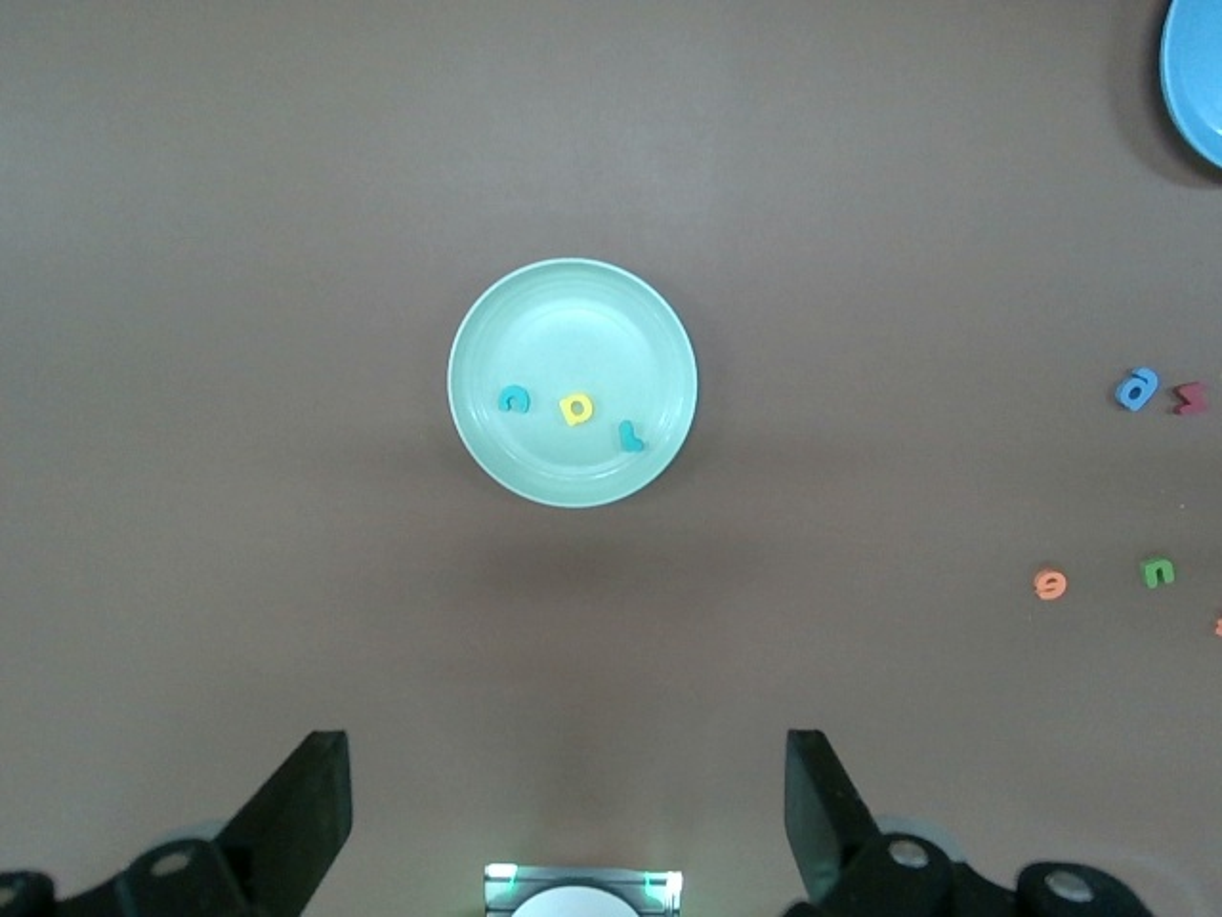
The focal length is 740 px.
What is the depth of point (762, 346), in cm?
60.1
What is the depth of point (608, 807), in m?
0.709
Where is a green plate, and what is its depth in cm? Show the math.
Pixel: (575, 383)
Endpoints: (447, 383), (697, 383)
Size in the image = 697 - 447 = 250 px
Physical size ≈ 19.8 cm
Depth = focal length × physical size / size in the image = 740 × 19.8 / 250 = 58.6 cm
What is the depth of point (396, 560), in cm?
64.7
